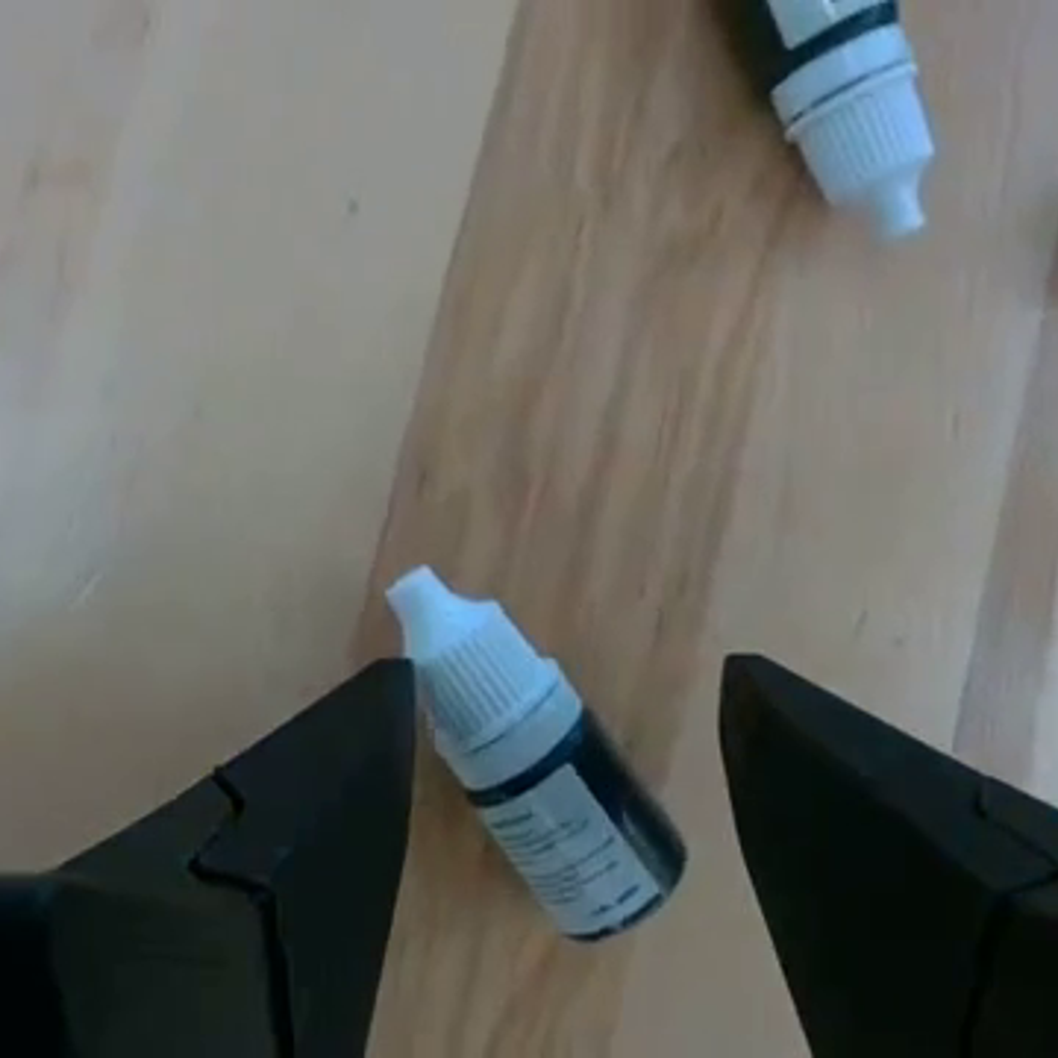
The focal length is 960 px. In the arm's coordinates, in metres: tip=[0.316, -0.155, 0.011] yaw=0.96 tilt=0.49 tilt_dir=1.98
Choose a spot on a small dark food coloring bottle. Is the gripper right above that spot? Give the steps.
Small dark food coloring bottle: pixel (583, 833)
Spot straight below the gripper: (576, 704)
Gap right in the image ≈ 0.000 m
Gap up in the image ≈ -0.014 m
Image right, in the arm's axes = (cos(yaw), sin(yaw)) = (cos(0.96), sin(0.96)) = (0.574, 0.819)
Image up, in the arm's axes = (-sin(yaw), cos(yaw)) = (-0.819, 0.574)
Move = gap right × image right + gap up × image up = 0.000 × (0.574, 0.819) + (-0.014) × (-0.819, 0.574) = (0.011, -0.008) m
New position = tip + move = (0.316, -0.155) + (0.011, -0.008) = (0.327, -0.163) m
Length of the move = √(0.011² + (-0.008)²) = 0.014 m
Lined up (within 0.02 m)? 0.014 < 0.02, so yes
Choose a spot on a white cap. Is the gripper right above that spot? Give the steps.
White cap: pixel (486, 674)
Spot straight below the gripper: (576, 704)
Gap right in the image ≈ -0.011 m
Gap up in the image ≈ 0.003 m
Image right, in the arm's axes = (cos(yaw), sin(yaw)) = (cos(0.96), sin(0.96)) = (0.574, 0.819)
Image up, in the arm's axes = (-sin(yaw), cos(yaw)) = (-0.819, 0.574)
Move = gap right × image right + gap up × image up = -0.011 × (0.574, 0.819) + 0.003 × (-0.819, 0.574) = (-0.009, -0.007) m
New position = tip + move = (0.316, -0.155) + (-0.009, -0.007) = (0.307, -0.162) m
Length of the move = √((-0.009)² + (-0.007)²) = 0.011 m
Lined up (within 0.02 m)? 0.011 < 0.02, so yes
